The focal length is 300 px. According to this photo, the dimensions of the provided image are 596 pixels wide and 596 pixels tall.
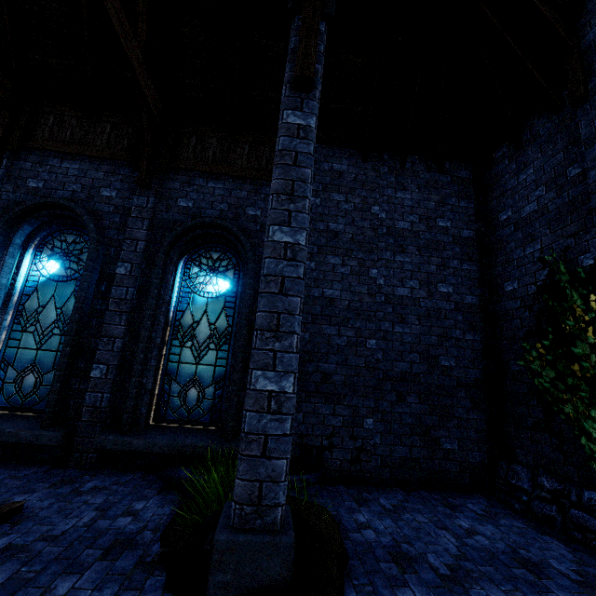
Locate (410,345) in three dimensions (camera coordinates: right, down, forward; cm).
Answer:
(229, 96, 607)

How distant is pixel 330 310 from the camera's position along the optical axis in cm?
607

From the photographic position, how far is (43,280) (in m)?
6.04

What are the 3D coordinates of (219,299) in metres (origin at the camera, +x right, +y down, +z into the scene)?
(-1.66, 0.03, 6.30)

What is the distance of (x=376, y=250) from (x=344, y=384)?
9.51 ft

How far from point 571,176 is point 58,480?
368 inches

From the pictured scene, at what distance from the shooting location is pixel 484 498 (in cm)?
532

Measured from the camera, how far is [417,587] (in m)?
2.87

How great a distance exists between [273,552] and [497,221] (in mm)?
7121

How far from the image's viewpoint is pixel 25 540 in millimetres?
3025

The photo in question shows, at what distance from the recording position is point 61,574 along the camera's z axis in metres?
2.62

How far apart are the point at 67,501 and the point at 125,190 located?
5.47 meters

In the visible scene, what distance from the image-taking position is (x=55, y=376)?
5.05m

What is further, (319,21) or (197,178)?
(197,178)

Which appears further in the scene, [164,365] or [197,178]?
[197,178]

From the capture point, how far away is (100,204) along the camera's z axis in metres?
6.11

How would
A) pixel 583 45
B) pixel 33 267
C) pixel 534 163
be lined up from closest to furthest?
pixel 583 45 < pixel 534 163 < pixel 33 267

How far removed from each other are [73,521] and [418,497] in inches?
197

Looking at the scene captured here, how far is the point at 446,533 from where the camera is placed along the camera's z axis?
13.0 ft

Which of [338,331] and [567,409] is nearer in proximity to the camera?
[567,409]

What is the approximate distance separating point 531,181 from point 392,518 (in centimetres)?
636

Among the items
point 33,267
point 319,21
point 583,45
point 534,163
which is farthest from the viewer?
point 33,267

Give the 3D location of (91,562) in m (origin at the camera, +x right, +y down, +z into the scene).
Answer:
(-1.94, 2.48, 2.80)
